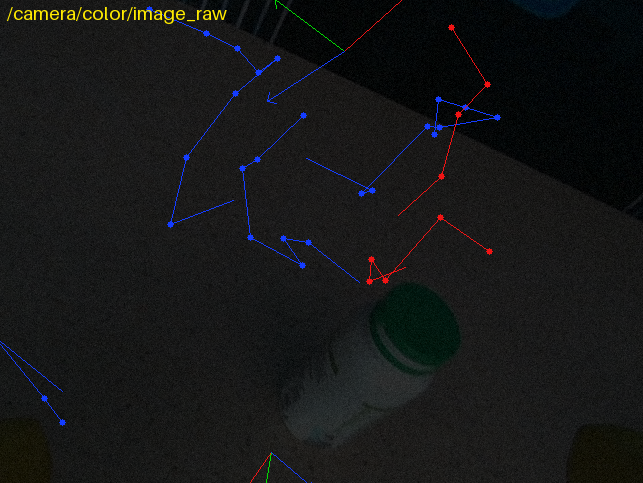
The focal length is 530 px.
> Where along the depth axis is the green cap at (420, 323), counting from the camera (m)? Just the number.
0.231
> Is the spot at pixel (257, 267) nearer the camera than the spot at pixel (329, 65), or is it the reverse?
spot at pixel (257, 267)
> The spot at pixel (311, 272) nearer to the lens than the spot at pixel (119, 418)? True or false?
false
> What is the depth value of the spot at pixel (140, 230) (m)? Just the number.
0.322
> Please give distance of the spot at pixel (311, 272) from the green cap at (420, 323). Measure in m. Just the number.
0.148
